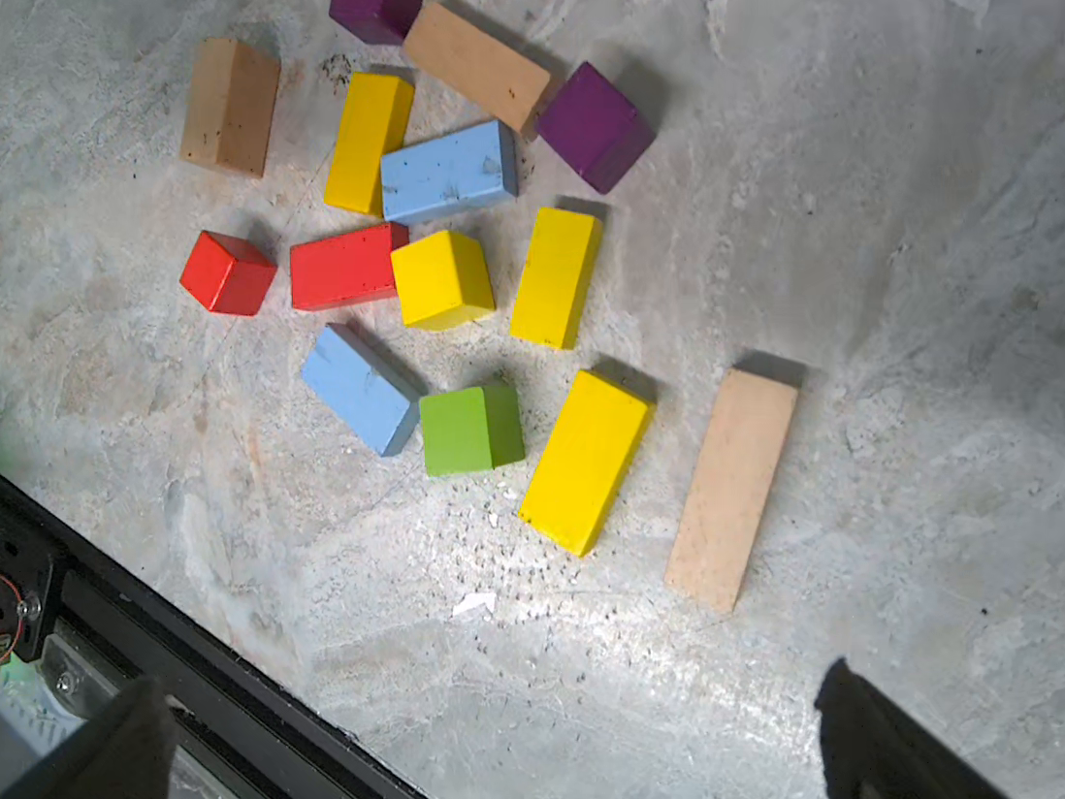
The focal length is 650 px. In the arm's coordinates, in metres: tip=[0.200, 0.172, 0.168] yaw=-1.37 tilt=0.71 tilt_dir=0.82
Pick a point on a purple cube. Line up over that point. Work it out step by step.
Purple cube: at (596, 128)
Where the gripper would land: (673, 537)
Error right in the picture ≈ -0.022 m
Error up in the picture ≈ 0.137 m
Picture right, in the arm's axes = (cos(yaw), sin(yaw)) = (cos(-1.37), sin(-1.37)) = (0.199, -0.980)
Picture up, in the arm's axes = (-sin(yaw), cos(yaw)) = (0.980, 0.199)
Move = error right × picture right + error up × picture up = -0.022 × (0.199, -0.980) + 0.137 × (0.980, 0.199) = (0.130, 0.049) m
Target = tip + move = (0.200, 0.172) + (0.130, 0.049) = (0.330, 0.221) m
Distance to move = √(0.130² + 0.049²) = 0.139 m
Lined up before moving (within 0.02 m)? 0.139 ≥ 0.02, so no
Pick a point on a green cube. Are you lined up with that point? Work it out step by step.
Green cube: at (473, 419)
Where the gripper would land: (673, 537)
Error right in the picture ≈ -0.072 m
Error up in the picture ≈ 0.038 m
Picture right, in the arm's axes = (cos(yaw), sin(yaw)) = (cos(-1.37), sin(-1.37)) = (0.199, -0.980)
Picture up, in the arm's axes = (-sin(yaw), cos(yaw)) = (0.980, 0.199)
Move = error right × picture right + error up × picture up = -0.072 × (0.199, -0.980) + 0.038 × (0.980, 0.199) = (0.023, 0.078) m
Target = tip + move = (0.200, 0.172) + (0.023, 0.078) = (0.223, 0.250) m
Distance to move = √(0.023² + 0.078²) = 0.081 m
Lined up (within 0.02 m)? 0.081 ≥ 0.02, so no
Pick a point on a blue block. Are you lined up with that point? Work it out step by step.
Blue block: at (440, 176)
Where the gripper would land: (673, 537)
Error right in the picture ≈ -0.094 m
Error up in the picture ≈ 0.134 m
Picture right, in the arm's axes = (cos(yaw), sin(yaw)) = (cos(-1.37), sin(-1.37)) = (0.199, -0.980)
Picture up, in the arm's axes = (-sin(yaw), cos(yaw)) = (0.980, 0.199)
Move = error right × picture right + error up × picture up = -0.094 × (0.199, -0.980) + 0.134 × (0.980, 0.199) = (0.113, 0.119) m
Target = tip + move = (0.200, 0.172) + (0.113, 0.119) = (0.313, 0.291) m
Distance to move = √(0.113² + 0.119²) = 0.164 m
Lined up (within 0.02 m)? 0.164 ≥ 0.02, so no
